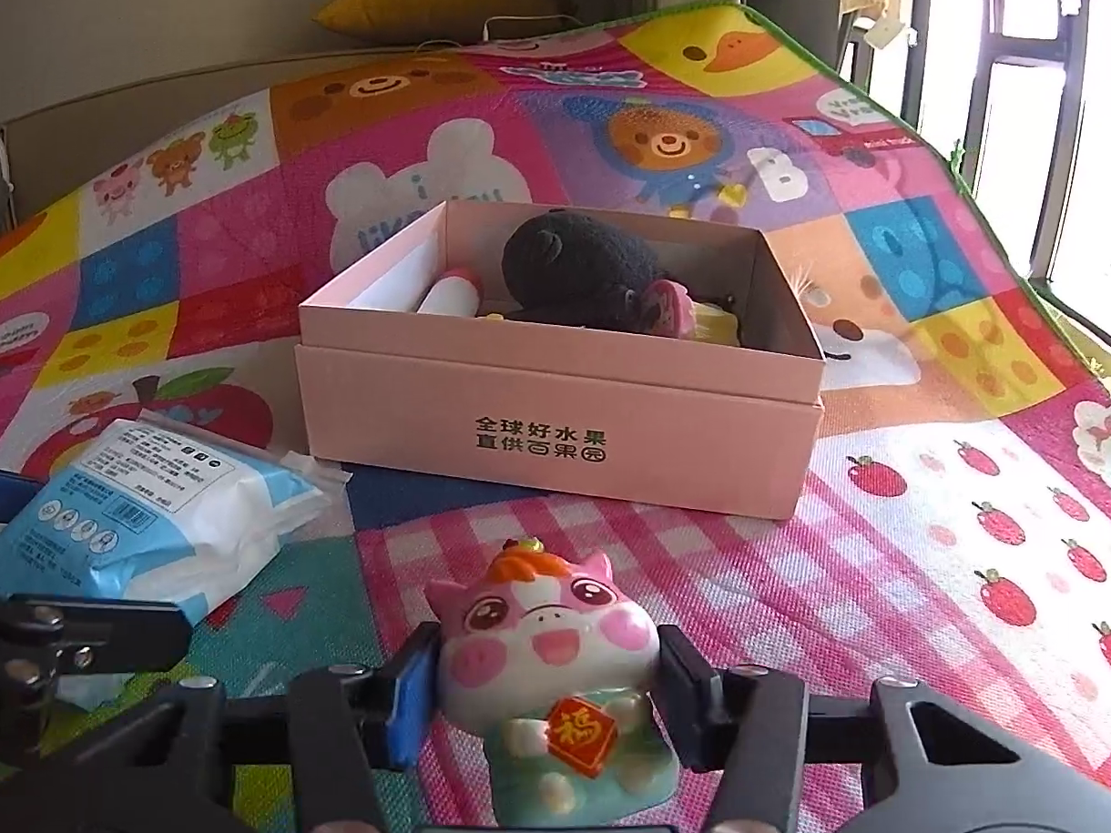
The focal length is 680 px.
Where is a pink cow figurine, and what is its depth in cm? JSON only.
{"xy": [547, 662], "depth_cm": 11.2}
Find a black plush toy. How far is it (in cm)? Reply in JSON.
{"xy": [573, 268], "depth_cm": 32.8}
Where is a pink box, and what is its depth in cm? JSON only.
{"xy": [624, 416], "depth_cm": 23.7}
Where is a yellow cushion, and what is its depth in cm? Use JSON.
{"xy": [422, 5], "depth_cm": 87.5}
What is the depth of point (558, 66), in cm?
60.7
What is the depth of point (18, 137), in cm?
95.9
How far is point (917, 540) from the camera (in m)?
0.246
